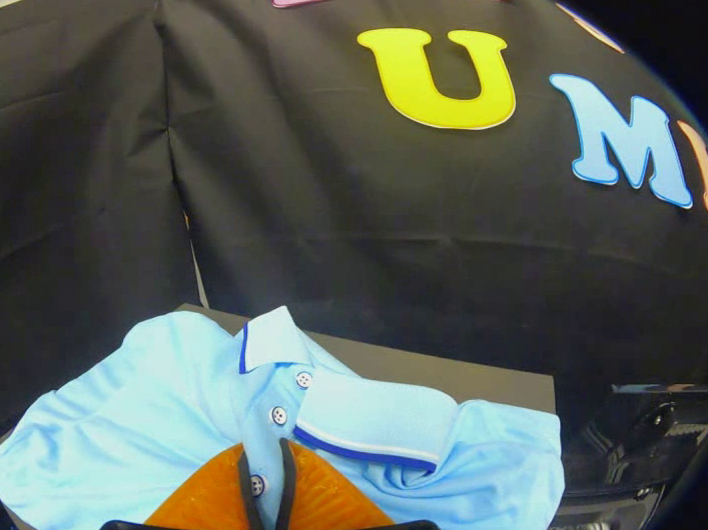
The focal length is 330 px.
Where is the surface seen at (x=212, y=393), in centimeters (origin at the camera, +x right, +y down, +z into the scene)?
(-9.0, 9.6, 18.4)

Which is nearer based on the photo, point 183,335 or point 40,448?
point 40,448

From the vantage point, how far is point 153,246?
0.62 m

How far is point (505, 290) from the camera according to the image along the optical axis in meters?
0.70

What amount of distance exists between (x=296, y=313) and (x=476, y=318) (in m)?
0.45

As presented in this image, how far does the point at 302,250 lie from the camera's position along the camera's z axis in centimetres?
75.6

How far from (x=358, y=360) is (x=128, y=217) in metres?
0.60

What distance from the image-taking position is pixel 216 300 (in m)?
0.80

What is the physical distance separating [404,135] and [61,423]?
0.75 meters

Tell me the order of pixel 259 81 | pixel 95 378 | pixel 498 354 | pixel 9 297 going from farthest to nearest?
1. pixel 498 354
2. pixel 259 81
3. pixel 9 297
4. pixel 95 378

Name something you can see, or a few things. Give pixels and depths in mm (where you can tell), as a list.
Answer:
- washing machine (627, 463)
- dark grey table (477, 378): 236 mm

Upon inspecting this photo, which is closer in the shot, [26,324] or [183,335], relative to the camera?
[183,335]

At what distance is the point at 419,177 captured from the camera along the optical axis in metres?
0.67

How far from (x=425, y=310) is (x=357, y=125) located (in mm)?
502

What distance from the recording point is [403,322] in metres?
0.80

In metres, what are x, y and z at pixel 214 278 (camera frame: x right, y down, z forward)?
(-0.347, 0.033, 0.771)

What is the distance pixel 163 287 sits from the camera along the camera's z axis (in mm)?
650

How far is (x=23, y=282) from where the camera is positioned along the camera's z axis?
0.39 m
